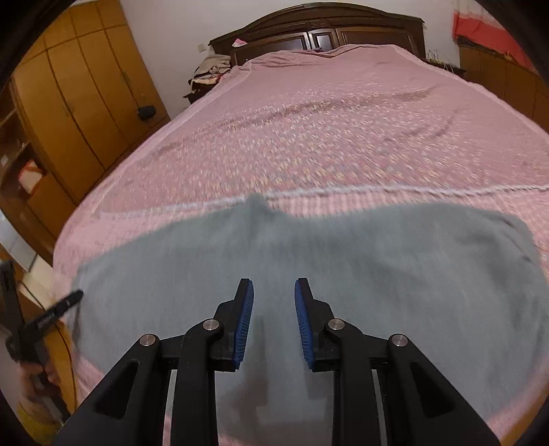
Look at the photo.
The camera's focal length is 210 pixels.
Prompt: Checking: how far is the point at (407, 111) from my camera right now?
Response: 346 mm.

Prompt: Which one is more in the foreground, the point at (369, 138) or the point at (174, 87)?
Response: The point at (369, 138).

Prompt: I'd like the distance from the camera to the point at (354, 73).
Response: 688 mm.

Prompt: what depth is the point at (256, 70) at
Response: 1212 mm.

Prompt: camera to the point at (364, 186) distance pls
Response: 250 mm.

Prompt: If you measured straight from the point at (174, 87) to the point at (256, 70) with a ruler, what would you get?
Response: 1286 mm.

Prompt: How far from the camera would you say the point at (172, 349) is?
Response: 66 mm.

